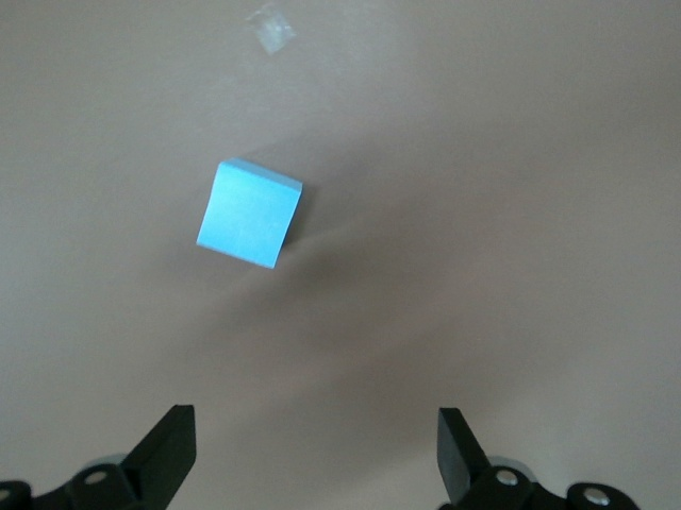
| the small sky-blue matte foam cube distance to camera | 11.5 inches |
| the small sky-blue matte foam cube L/R | left |
